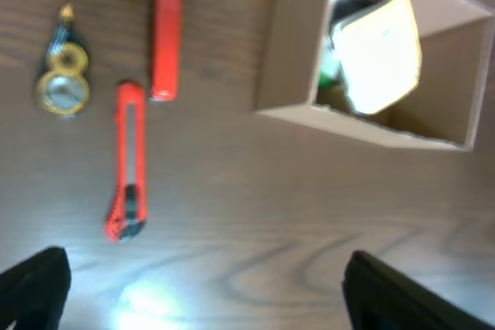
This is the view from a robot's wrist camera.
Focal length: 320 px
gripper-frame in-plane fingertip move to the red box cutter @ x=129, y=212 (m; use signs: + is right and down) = [-0.071, 0.111]
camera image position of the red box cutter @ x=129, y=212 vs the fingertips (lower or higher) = higher
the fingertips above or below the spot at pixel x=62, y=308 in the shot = above
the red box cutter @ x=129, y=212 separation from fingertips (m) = 0.219
